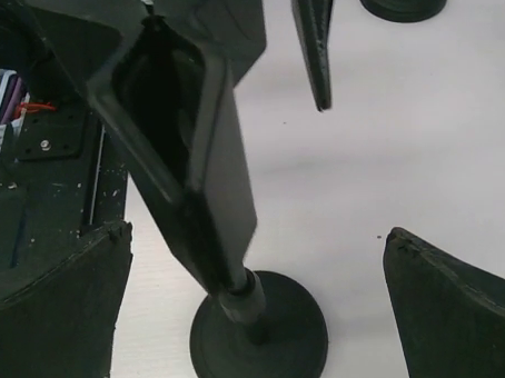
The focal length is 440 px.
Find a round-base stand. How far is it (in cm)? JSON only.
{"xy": [265, 377], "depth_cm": 32.3}
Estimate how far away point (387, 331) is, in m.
0.345
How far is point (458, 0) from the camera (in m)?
0.537
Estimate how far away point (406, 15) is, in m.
0.518
